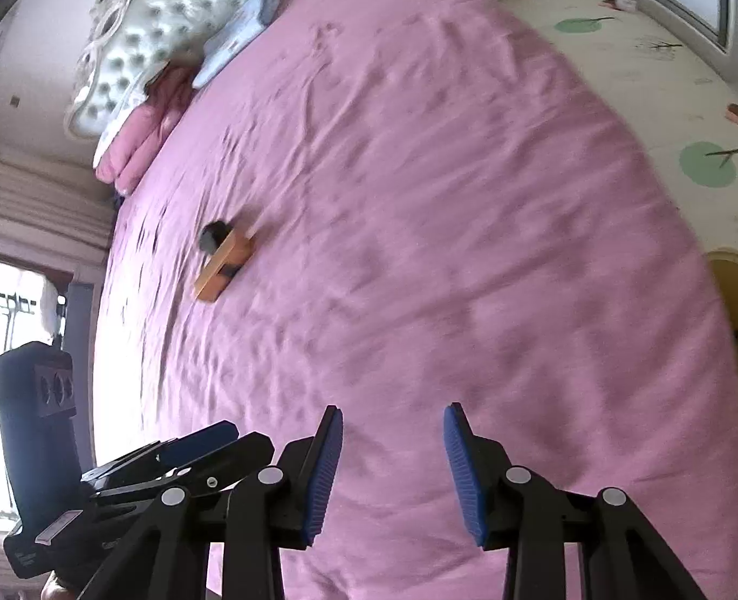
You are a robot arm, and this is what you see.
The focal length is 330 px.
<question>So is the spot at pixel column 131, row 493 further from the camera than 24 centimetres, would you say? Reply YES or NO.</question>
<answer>NO</answer>
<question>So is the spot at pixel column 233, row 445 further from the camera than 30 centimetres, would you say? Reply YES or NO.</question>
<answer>NO</answer>
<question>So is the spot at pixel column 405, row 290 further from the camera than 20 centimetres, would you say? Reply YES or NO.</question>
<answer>YES</answer>
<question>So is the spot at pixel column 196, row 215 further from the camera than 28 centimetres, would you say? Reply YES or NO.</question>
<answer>YES</answer>
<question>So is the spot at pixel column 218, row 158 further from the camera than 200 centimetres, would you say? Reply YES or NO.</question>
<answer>NO</answer>
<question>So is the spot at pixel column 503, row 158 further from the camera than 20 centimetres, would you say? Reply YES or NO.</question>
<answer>YES</answer>
